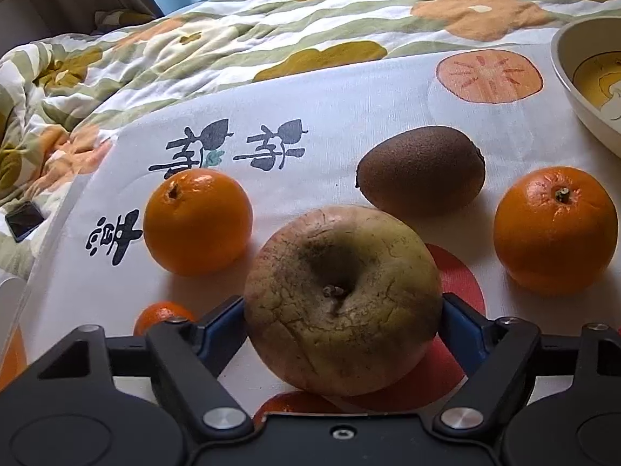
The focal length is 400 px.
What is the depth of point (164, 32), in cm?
97.5
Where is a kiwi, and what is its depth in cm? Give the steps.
Pixel: (422, 170)
Edge pixels: (357, 188), (484, 160)
Apparent size = sqrt((484 - 357)**2 + (188 - 160)**2) = 130 px
True size ~ 6.7 cm
Distance from the camera = focal length * true size / apparent size = 400 * 6.7 / 130 = 20.6 cm
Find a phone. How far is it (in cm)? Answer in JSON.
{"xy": [25, 219], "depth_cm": 63.4}
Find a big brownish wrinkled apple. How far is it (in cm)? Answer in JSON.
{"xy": [342, 299], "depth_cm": 13.1}
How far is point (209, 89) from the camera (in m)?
0.776
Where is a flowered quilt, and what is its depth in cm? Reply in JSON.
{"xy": [296, 15], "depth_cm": 90.9}
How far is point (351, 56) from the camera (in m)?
0.697
